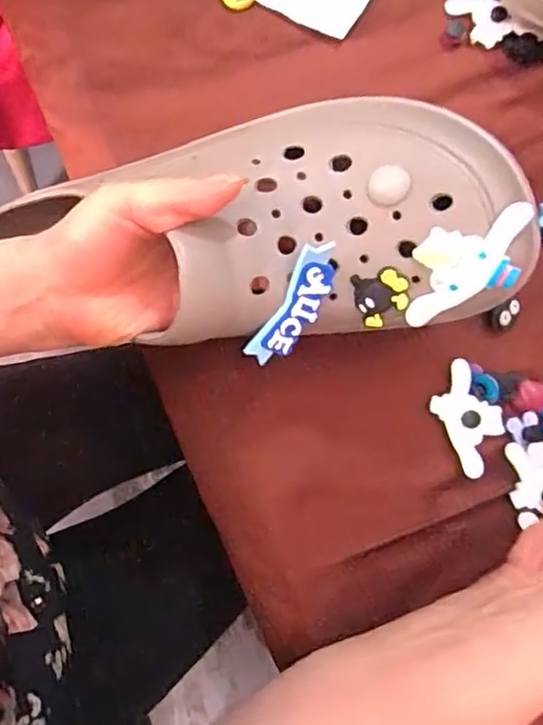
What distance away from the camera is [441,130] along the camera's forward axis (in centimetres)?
28.1

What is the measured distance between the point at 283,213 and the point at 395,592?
0.21 m

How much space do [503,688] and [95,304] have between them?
0.24 meters

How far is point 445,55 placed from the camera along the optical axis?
41.8 centimetres

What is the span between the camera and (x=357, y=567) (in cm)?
33.9

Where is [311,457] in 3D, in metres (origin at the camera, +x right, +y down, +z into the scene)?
(0.018, 0.055, 0.355)

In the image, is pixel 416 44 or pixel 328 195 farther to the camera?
pixel 416 44

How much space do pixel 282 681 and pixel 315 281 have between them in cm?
20.1

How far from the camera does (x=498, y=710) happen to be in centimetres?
27.2

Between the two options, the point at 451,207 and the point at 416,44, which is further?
the point at 416,44

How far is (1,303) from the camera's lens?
27.4 cm

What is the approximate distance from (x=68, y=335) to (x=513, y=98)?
325 millimetres

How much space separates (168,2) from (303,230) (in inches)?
9.07

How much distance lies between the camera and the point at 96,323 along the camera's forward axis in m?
0.28

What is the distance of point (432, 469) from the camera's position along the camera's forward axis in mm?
360

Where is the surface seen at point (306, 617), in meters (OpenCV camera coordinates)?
(0.015, 0.136, 0.325)

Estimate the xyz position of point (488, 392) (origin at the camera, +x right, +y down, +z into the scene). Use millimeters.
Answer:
(118, 17, 367)

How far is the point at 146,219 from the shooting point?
0.25 meters

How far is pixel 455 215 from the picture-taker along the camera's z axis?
276mm

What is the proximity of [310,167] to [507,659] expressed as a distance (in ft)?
0.77
